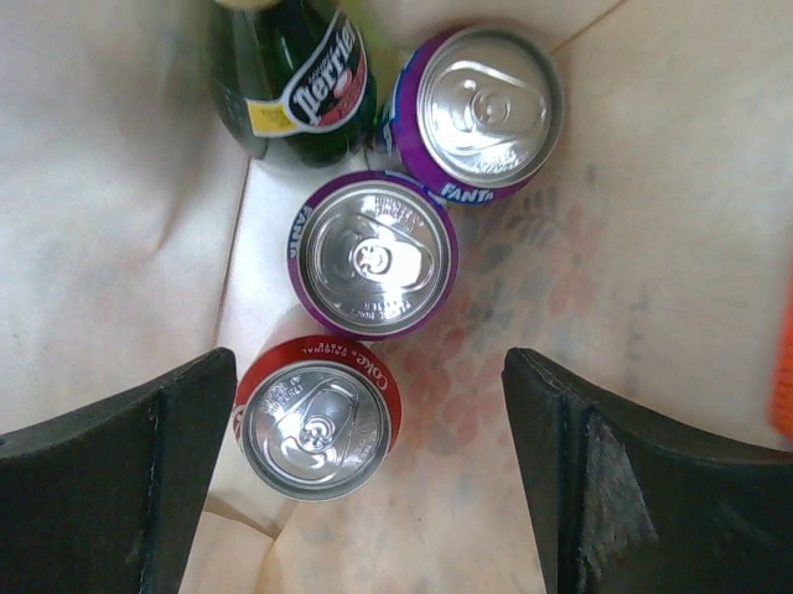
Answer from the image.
**Side offset from my fingertips to the green Perrier bottle at (297, 87)? In cm, please. Number only. Positive means right.**
-2.2

**Side offset from my fingertips to the red Coke can at (316, 421)? In cm, please. Number only. Count right as positive.**
-2.1

